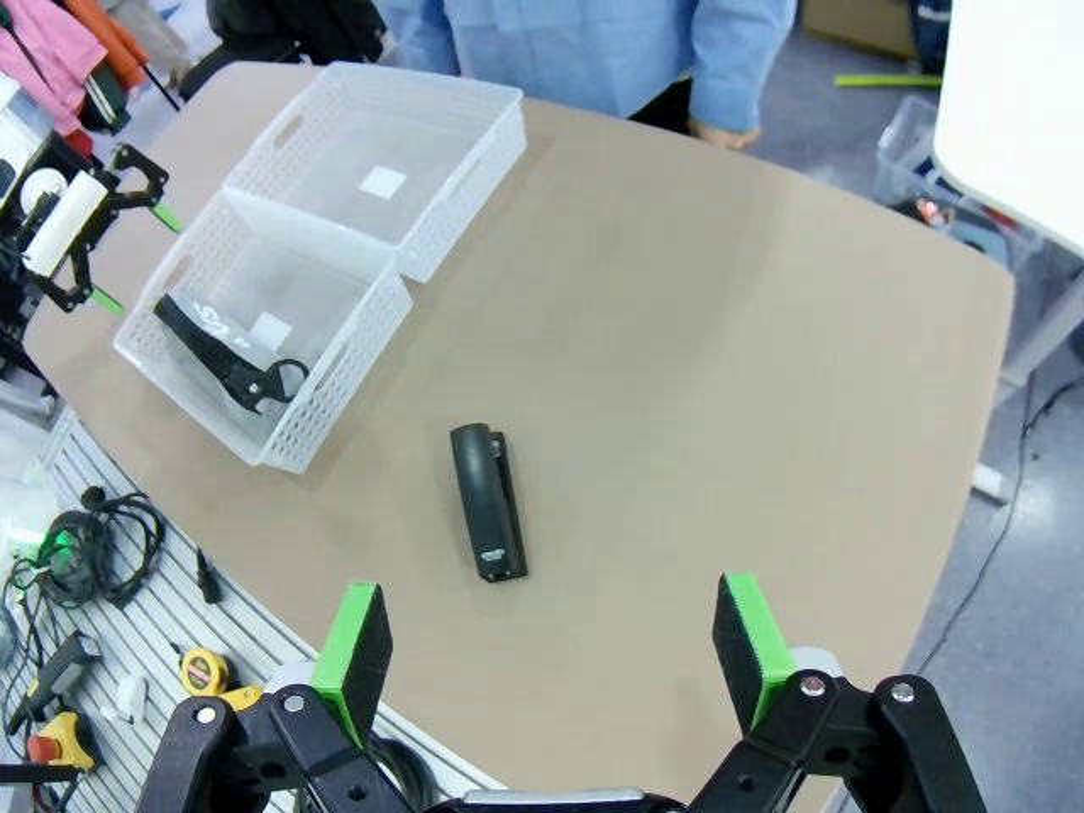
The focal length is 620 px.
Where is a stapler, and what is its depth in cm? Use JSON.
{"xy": [486, 502], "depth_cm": 43.9}
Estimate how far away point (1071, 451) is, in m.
1.155
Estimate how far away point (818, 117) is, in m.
1.667
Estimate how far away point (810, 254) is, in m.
0.502
